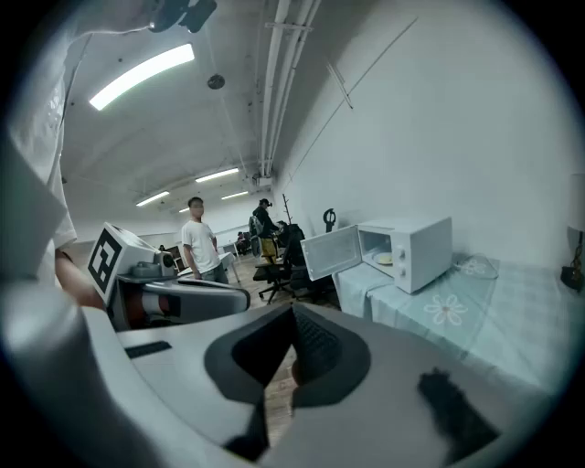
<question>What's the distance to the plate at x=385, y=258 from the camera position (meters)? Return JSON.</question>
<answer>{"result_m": 0.66}</answer>
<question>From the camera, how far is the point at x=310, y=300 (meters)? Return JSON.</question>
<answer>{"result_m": 1.73}</answer>
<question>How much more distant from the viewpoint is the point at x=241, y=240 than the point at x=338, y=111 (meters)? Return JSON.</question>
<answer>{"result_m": 3.91}</answer>
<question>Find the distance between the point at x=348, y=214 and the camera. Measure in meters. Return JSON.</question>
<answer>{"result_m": 1.52}</answer>
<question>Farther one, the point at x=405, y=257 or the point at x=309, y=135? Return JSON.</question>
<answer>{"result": "point at x=309, y=135"}</answer>
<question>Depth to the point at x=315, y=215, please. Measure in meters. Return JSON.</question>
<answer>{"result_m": 2.38}</answer>
